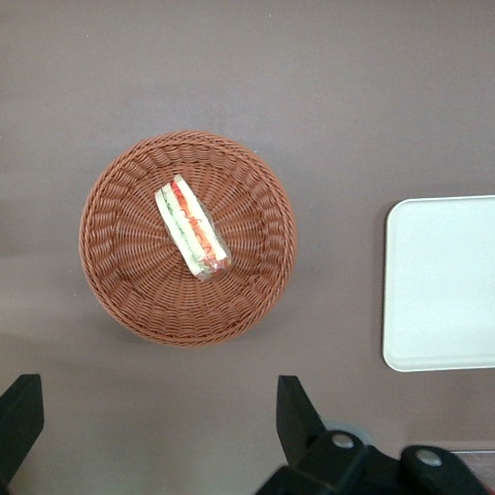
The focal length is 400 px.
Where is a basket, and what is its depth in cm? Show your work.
Location: (119, 259)
Opposite edges: (98, 299), (277, 179)
Apparent size = sqrt((277 - 98)^2 + (299 - 179)^2) = 216 px
Actual size: about 29.2 cm
Depth = focal length * actual size / apparent size = 400 * 29.2 / 216 = 54.1 cm
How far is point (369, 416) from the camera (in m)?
0.637
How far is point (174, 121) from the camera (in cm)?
56.7
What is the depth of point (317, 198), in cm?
58.3
